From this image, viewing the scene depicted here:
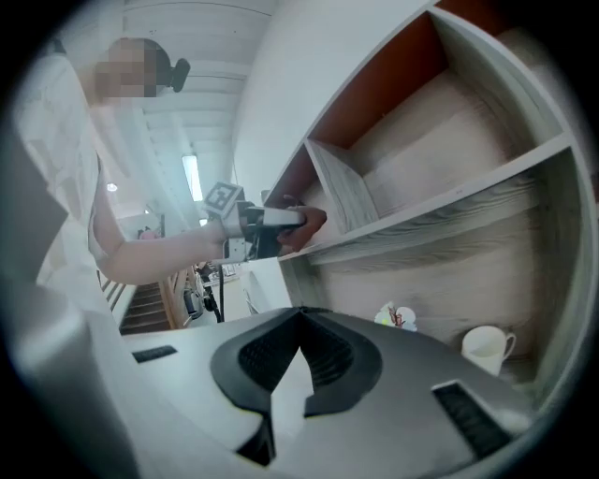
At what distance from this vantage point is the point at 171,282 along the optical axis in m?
1.774

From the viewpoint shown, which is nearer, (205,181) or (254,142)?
(254,142)

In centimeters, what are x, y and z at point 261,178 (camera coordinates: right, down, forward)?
(-25.1, -39.0, 89.2)

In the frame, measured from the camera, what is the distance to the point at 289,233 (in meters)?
0.257

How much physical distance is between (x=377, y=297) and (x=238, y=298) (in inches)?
54.06

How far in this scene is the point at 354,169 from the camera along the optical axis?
0.985 ft

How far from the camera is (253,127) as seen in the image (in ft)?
2.936

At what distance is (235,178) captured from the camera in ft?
5.383

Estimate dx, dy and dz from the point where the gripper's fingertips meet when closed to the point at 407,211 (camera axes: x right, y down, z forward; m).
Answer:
(0.131, -0.081, 0.031)

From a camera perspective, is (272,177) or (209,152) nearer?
(272,177)

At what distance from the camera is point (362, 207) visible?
0.892 ft

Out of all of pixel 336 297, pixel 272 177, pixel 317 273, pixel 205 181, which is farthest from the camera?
pixel 205 181

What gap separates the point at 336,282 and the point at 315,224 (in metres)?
0.264

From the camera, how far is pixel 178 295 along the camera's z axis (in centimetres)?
200.7

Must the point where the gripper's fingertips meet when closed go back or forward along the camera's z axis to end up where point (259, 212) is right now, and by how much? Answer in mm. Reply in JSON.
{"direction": "forward", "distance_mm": 130}

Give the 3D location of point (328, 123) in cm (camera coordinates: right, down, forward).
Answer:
(5.7, -21.7, 22.5)

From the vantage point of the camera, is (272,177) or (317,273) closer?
(317,273)

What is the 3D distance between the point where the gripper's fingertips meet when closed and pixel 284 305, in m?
0.978

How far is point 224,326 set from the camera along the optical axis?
72mm

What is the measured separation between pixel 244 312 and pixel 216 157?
7.378 ft

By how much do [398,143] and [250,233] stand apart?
34.1 cm

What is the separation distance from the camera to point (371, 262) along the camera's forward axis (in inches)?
13.01

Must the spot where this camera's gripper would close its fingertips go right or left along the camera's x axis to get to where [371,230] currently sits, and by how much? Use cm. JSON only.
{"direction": "right", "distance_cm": 10.6}

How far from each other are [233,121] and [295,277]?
81.34 inches

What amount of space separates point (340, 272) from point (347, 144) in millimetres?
363

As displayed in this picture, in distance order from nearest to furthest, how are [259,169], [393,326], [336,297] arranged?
[393,326], [336,297], [259,169]

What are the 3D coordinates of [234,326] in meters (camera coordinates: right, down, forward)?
(-0.039, 0.055, 0.072)
